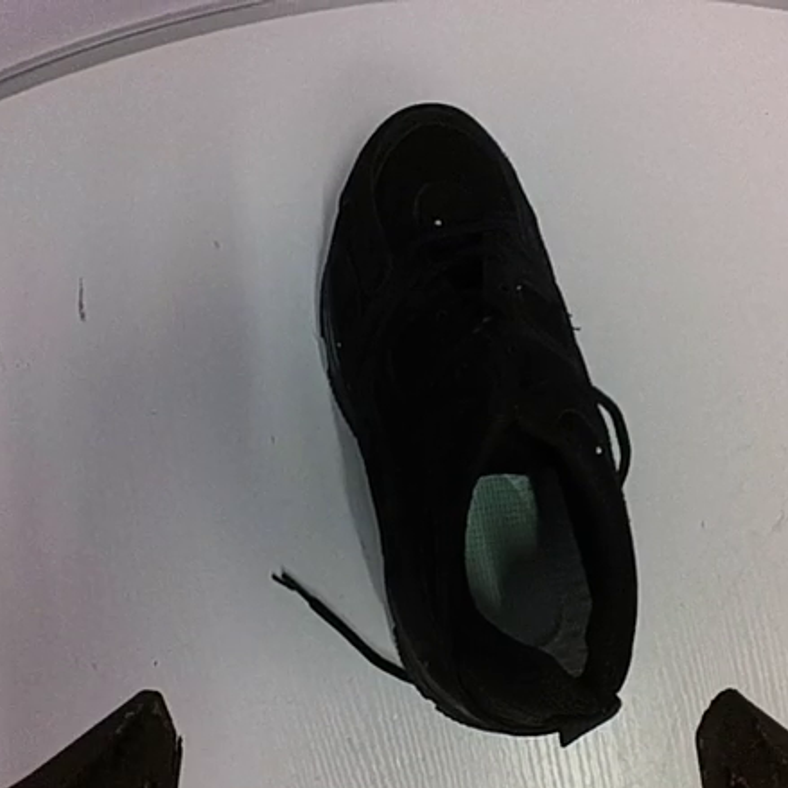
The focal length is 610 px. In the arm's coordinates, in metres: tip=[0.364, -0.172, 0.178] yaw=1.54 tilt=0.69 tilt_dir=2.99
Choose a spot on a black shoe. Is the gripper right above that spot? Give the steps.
Black shoe: pixel (469, 399)
Going straight down, the gripper lands at: (414, 647)
Error right in the image ≈ 0.016 m
Error up in the image ≈ 0.080 m
Image right, in the arm's axes = (cos(yaw), sin(yaw)) = (cos(1.54), sin(1.54)) = (0.031, 1.000)
Image up, in the arm's axes = (-sin(yaw), cos(yaw)) = (-1.000, 0.031)
Move = error right × image right + error up × image up = 0.016 × (0.031, 1.000) + 0.080 × (-1.000, 0.031) = (-0.080, 0.018) m
Target = tip + move = (0.364, -0.172) + (-0.080, 0.018) = (0.284, -0.154) m
Distance to move = √((-0.080)² + 0.018²) = 0.082 m
Lined up (within 0.02 m)? 0.082 ≥ 0.02, so no
